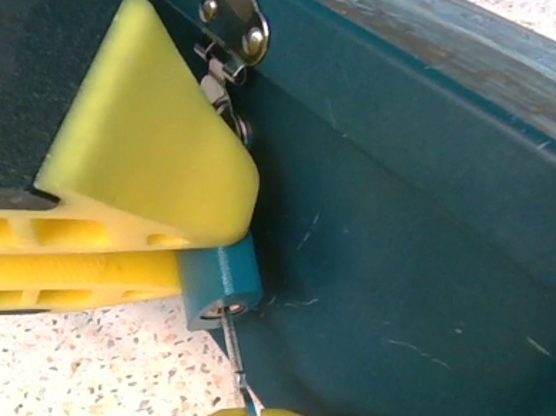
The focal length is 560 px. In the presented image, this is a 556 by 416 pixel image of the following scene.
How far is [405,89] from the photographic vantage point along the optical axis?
7.9cm

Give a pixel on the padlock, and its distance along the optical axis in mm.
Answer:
(227, 279), 96 mm

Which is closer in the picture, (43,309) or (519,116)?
(519,116)

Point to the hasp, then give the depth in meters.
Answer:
[234,23], 0.100 meters

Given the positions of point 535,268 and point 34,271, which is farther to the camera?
point 34,271

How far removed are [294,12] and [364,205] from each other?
1.32 inches

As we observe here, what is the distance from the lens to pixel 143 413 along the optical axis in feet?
0.624

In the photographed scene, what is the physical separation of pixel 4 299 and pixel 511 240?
0.090 meters

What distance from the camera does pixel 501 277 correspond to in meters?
0.077

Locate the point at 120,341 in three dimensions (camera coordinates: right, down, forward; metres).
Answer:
(-0.060, 0.051, 0.209)

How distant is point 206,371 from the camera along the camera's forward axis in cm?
19.7

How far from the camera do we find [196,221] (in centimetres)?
8.9

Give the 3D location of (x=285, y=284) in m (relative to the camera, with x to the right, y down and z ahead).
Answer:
(0.001, 0.015, 0.111)

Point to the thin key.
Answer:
(238, 362)

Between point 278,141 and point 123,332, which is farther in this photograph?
point 123,332

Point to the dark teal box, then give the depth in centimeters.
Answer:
(432, 198), 7.9 centimeters

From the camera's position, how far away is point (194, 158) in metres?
0.090

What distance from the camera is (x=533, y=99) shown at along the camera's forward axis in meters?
0.085

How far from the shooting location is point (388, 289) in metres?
0.092

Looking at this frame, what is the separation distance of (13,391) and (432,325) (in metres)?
0.176

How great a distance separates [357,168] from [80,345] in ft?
0.519
